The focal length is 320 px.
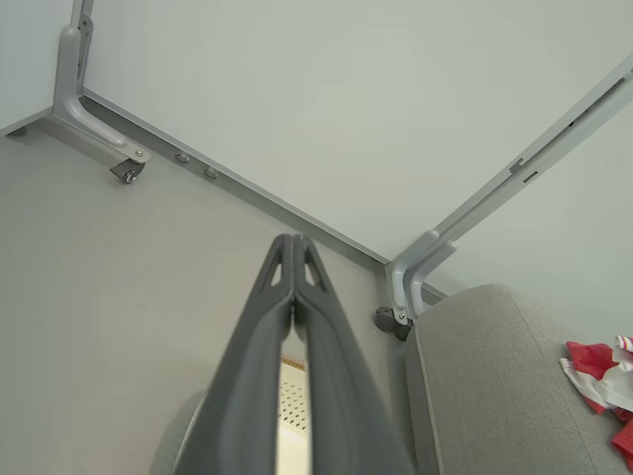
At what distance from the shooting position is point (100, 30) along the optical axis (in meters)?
0.61

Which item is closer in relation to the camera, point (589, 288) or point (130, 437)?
point (130, 437)

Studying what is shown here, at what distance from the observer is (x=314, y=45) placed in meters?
0.63

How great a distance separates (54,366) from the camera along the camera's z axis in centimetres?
41.8

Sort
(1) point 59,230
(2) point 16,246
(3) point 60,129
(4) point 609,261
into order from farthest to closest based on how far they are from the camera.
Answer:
1. (4) point 609,261
2. (3) point 60,129
3. (1) point 59,230
4. (2) point 16,246

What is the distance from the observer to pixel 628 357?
0.47m

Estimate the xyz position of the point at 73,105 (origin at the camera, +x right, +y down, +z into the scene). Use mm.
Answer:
(-492, -268, 590)

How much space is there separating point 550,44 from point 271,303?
0.80 m

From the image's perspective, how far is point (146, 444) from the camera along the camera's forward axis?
1.414 feet

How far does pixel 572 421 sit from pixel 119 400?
25.30 inches

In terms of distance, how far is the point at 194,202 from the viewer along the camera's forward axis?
2.552 feet

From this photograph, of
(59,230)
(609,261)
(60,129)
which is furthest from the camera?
(609,261)

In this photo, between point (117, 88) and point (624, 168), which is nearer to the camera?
point (117, 88)

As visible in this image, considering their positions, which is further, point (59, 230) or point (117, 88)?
point (117, 88)

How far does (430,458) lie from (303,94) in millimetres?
740

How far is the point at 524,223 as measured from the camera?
0.88 meters

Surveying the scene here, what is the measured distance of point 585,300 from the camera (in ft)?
3.45

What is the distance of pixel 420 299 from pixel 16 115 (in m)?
1.02

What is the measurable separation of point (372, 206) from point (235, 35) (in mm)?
513

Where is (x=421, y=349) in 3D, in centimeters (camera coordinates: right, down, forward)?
(22.6, 24.1, 72.3)

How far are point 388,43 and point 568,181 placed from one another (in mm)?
545

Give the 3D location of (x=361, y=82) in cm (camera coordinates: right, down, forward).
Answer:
(9.5, -32.4, 67.2)

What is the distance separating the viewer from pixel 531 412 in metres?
0.50
